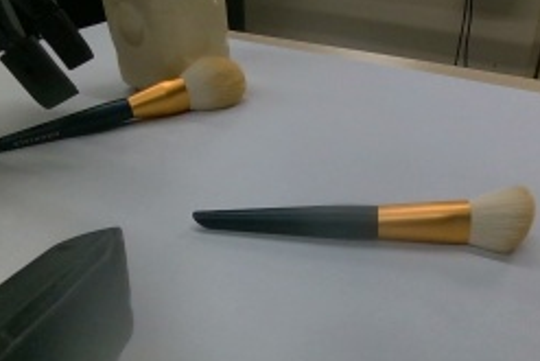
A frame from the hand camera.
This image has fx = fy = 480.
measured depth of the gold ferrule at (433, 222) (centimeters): 23.8
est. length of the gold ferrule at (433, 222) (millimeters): 45
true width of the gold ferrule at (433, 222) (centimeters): 1.9
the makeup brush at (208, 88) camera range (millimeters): 382
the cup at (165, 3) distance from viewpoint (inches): 14.3
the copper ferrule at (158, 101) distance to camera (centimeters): 37.2
